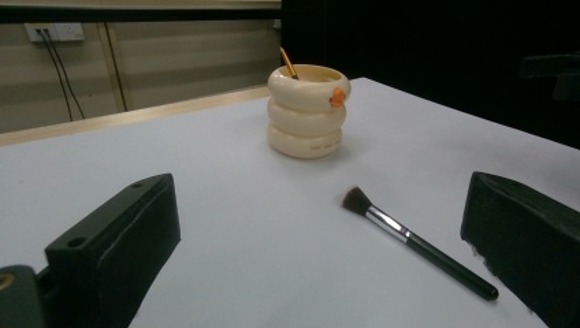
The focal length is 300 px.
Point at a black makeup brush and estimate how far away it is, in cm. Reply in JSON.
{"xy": [413, 241], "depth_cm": 25.8}
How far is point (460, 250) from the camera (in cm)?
26.4
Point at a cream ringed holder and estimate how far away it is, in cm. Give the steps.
Location: (308, 107)
Edges: (268, 109), (345, 113)
Size in pixels = sqrt((345 - 268)^2 + (113 - 109)^2) = 77 px
Actual size: about 9.3 cm
Depth = focal length * actual size / size in pixels = 300 * 9.3 / 77 = 36.2 cm
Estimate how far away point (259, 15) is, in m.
1.256
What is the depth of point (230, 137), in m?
0.413
